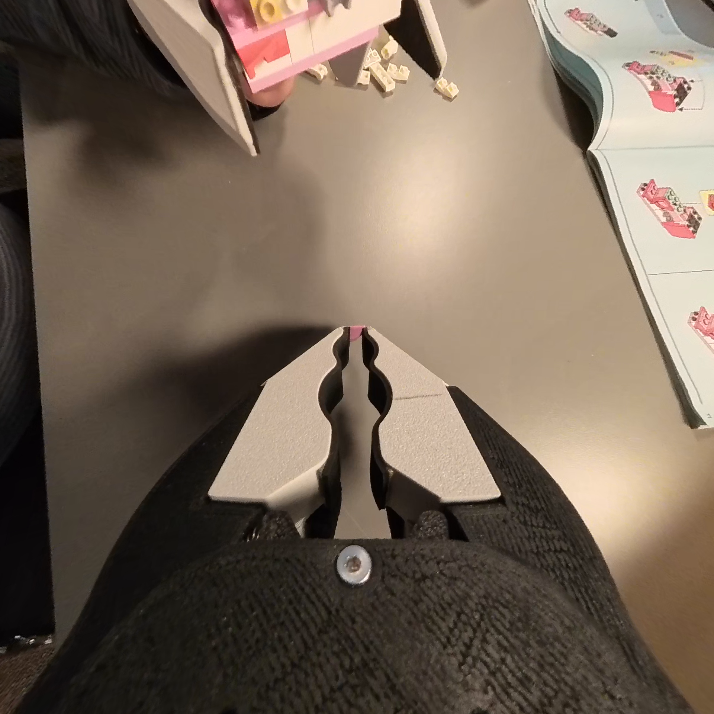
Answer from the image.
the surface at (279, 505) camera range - 6.5 centimeters
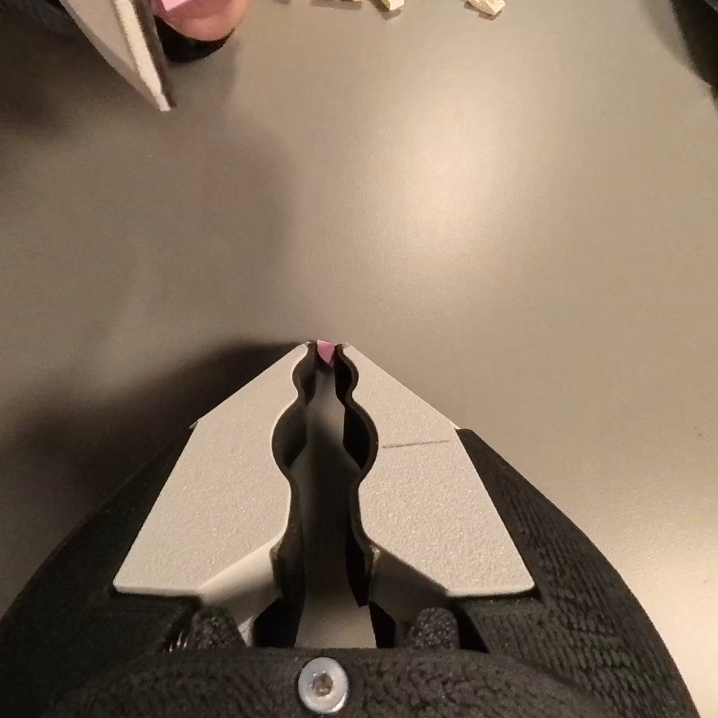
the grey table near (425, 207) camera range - 18.2 centimeters
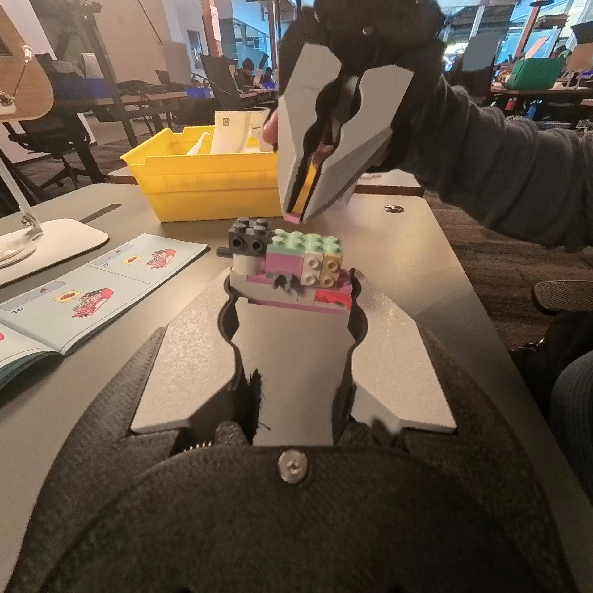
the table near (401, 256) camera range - 32.2 centimeters
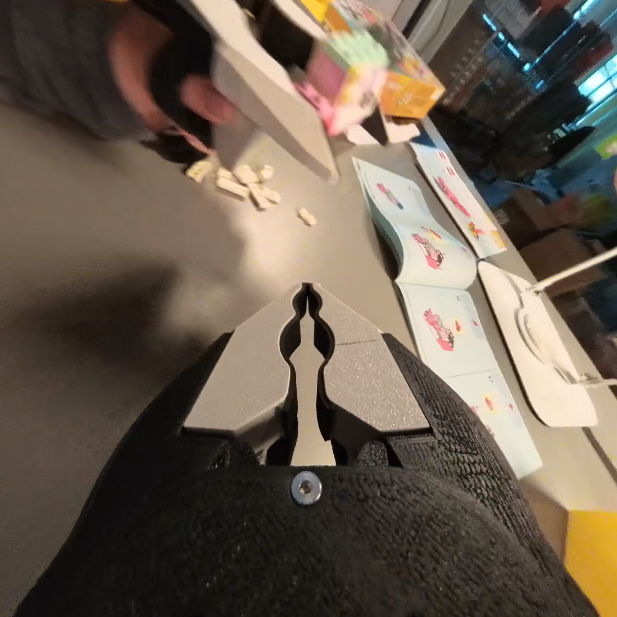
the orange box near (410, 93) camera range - 44.5 centimeters
